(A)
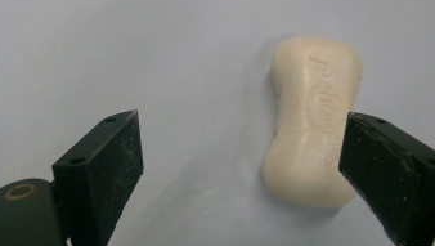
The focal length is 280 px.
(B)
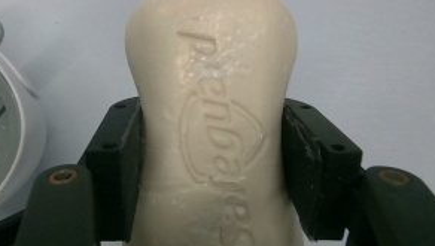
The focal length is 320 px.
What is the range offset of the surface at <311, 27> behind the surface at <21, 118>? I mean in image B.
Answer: 7.2 centimetres
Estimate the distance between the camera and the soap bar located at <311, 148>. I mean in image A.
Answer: 13.6 centimetres
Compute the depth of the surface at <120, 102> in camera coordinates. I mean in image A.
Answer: 17.0 centimetres
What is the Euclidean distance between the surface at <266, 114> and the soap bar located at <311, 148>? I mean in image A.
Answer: 4.3 centimetres
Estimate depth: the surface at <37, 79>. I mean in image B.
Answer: 18.7 centimetres
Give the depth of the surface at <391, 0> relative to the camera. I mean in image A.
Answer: 19.6 centimetres
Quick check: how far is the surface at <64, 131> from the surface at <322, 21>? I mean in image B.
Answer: 17.1 centimetres
